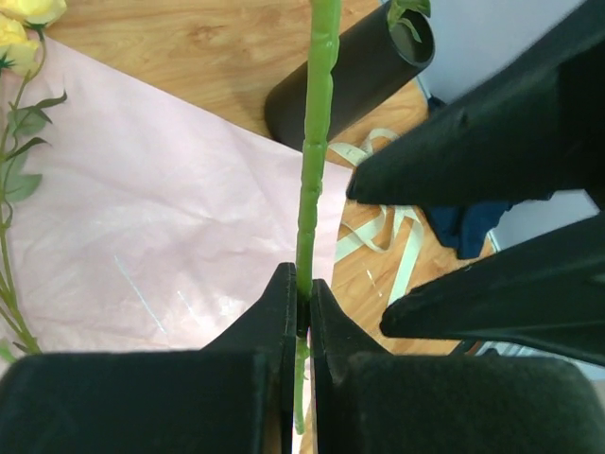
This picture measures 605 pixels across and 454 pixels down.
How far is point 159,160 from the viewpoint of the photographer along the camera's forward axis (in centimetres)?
44.0

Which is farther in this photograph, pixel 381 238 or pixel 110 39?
pixel 381 238

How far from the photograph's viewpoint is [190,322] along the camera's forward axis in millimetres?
414

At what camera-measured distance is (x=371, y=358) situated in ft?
0.113

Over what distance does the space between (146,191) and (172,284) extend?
10.0cm

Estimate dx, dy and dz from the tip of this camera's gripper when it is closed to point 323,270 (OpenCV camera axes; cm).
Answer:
(2.4, 3.3, 35.1)

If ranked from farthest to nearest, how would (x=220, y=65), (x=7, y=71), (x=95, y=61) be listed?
1. (x=220, y=65)
2. (x=95, y=61)
3. (x=7, y=71)

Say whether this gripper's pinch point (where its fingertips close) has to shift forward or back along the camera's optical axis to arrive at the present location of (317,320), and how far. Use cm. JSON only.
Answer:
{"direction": "back", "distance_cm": 5.0}

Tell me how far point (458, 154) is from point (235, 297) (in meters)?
0.377

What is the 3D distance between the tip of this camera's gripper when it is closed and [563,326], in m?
0.086

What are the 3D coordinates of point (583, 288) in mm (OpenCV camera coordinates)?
(46, 10, 65)

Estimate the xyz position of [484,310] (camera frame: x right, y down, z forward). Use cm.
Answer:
(3.1, 1.4, 6.9)

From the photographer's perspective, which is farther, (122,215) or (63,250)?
(122,215)

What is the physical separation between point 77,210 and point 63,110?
10.2 centimetres

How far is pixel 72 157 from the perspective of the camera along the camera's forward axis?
0.396m

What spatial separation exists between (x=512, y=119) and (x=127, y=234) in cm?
39.1

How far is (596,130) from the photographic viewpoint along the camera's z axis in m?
0.094

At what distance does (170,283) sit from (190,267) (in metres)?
0.026

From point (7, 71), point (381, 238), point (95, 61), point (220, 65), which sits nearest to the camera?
point (7, 71)

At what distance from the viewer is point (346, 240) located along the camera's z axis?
557mm

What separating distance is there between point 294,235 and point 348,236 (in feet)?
0.313

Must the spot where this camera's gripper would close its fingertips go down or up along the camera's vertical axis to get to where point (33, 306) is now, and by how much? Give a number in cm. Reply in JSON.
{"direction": "down", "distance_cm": 4.9}

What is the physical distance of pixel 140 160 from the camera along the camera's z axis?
1.410 feet

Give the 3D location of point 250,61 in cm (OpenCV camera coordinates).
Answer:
(-6.7, -21.5, 53.4)

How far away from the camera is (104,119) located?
41.9 centimetres

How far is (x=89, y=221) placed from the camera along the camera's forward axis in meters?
0.392

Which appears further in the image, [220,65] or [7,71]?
[220,65]
